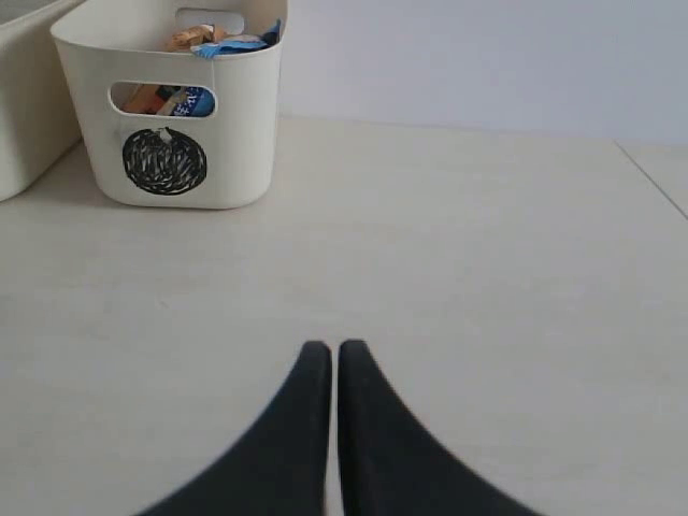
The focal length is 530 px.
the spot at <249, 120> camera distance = 43 cm
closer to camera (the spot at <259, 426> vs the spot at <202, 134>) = The spot at <259, 426>
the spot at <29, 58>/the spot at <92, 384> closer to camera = The spot at <92, 384>
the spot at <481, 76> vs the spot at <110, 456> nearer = The spot at <110, 456>
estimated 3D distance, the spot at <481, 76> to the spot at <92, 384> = 52 cm
